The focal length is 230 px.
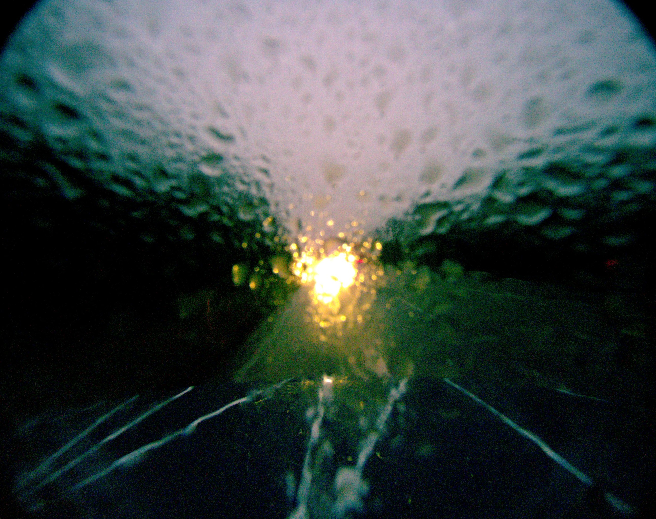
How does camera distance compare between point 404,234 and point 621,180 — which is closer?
point 621,180

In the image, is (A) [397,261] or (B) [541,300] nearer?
(B) [541,300]

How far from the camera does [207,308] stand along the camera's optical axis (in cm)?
999

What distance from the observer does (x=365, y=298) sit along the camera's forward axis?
9.48m

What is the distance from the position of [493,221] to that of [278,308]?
28.3 metres

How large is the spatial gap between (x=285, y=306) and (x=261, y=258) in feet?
51.0

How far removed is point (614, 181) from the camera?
1980cm

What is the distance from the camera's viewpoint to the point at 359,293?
10.8 meters

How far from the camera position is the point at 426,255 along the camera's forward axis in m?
34.6

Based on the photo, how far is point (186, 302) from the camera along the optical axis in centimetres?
1114

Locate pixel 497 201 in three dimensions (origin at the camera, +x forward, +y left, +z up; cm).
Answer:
(2531, -1844, 663)

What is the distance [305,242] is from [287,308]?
5250 millimetres

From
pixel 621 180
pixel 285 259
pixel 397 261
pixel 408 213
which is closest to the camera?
pixel 621 180

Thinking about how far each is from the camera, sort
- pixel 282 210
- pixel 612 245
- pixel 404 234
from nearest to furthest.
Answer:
pixel 612 245
pixel 282 210
pixel 404 234

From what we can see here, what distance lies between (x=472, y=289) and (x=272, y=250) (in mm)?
25657

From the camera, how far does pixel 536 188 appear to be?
899 inches

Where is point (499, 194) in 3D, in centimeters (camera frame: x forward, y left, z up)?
(2644, -1952, 776)

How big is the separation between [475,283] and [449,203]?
31.1 metres

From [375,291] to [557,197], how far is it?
23.6 metres

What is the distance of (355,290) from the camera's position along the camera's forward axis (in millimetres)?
11670

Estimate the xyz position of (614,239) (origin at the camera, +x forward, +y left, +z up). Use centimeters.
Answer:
(1423, -1762, 136)

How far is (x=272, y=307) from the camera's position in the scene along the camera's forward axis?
834 centimetres

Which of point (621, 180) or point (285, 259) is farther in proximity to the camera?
point (285, 259)
